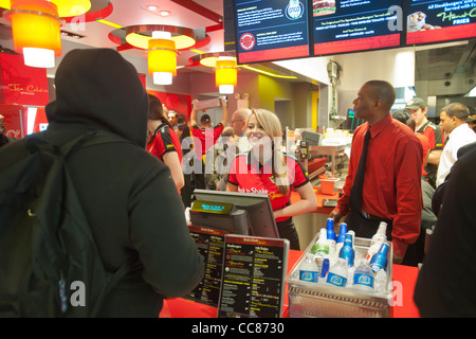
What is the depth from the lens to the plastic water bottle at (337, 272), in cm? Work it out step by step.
Edge pixels: (339, 257), (339, 286)
Actual size across the view ≈ 10.8 cm
Size in pixels = 286 − 257 = 29 px
Focal length ≈ 320 px
Distance from the camera = focal length × actual size / size in pixels = 320 × 10.8 / 29 = 119.2 cm
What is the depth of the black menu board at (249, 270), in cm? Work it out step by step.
Edge pixels: (253, 236), (253, 317)
Actual size across the view ≈ 32.3 cm
Size in pixels = 317 − 236 = 81 px
Distance from the camera = focal length × actual size / size in pixels = 320 × 32.3 / 81 = 127.6 cm
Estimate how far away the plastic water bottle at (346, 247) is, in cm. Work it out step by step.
Edge pixels: (350, 231), (350, 267)
Actual size across the view ≈ 15.4 cm
Size in pixels = 267 − 231 = 36 px
Distance from the camera = focal length × actual size / size in pixels = 320 × 15.4 / 36 = 136.9 cm
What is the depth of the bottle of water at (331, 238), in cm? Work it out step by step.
Edge pixels: (328, 217), (333, 254)
Actual size across the view ≈ 17.3 cm
Size in pixels = √((333 − 328)² + (254 − 217)²) = 37 px
Distance from the camera = focal length × actual size / size in pixels = 320 × 17.3 / 37 = 149.6 cm
